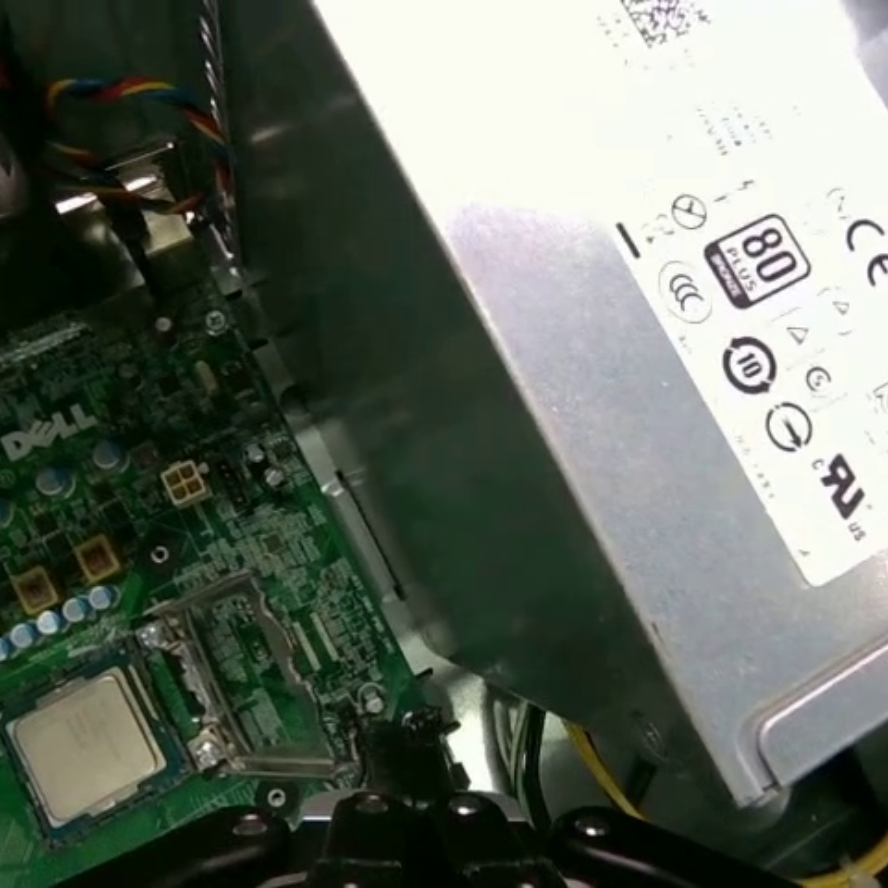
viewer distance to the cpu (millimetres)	194
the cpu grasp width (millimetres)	33
